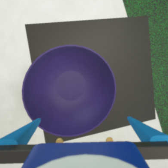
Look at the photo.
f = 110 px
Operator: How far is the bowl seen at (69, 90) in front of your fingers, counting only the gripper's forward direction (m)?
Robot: The bowl seen at (69, 90) is 0.166 m ahead.
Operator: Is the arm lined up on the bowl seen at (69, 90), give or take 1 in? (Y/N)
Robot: N.
